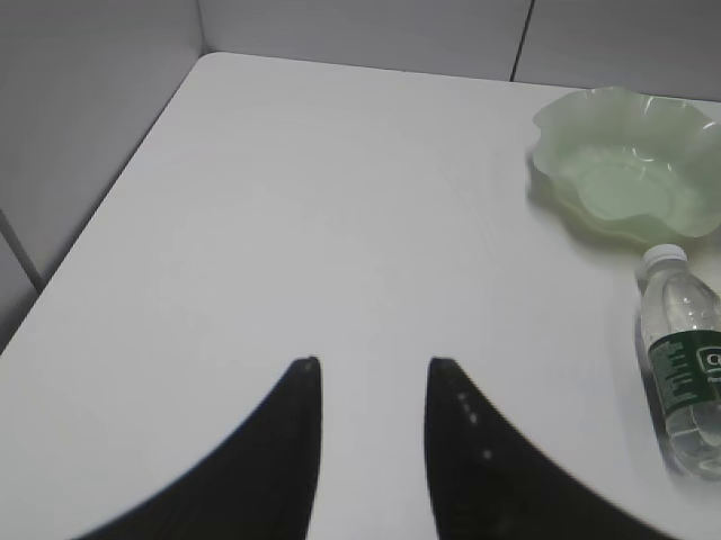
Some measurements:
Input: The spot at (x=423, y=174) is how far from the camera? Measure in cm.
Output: 56.1 centimeters
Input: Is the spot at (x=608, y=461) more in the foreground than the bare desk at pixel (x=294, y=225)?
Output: yes
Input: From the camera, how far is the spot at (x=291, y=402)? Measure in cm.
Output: 9.6 centimeters
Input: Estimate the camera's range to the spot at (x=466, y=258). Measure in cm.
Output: 48.3 centimeters
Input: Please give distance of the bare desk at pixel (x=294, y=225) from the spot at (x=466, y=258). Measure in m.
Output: 0.156 meters
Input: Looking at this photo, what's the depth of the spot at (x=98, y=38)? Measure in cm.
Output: 47.4 centimeters
